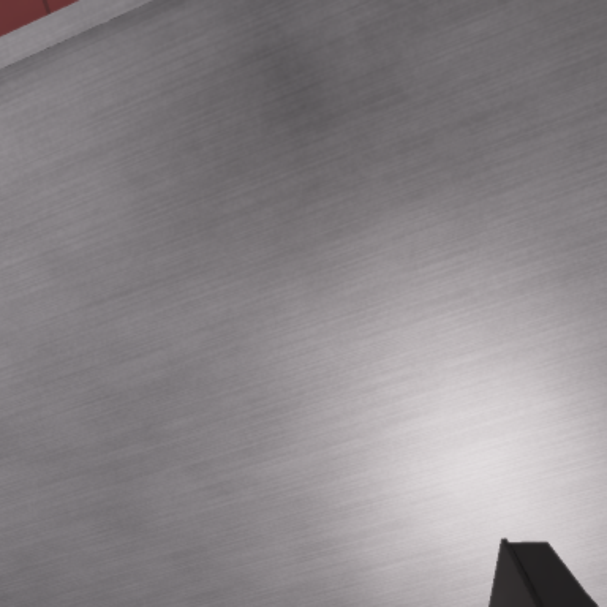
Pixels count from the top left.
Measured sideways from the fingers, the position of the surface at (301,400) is 1.8 cm to the right.
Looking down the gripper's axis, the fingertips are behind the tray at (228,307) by 6.7 cm.
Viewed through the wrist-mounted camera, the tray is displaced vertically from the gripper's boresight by 1.1 cm up.
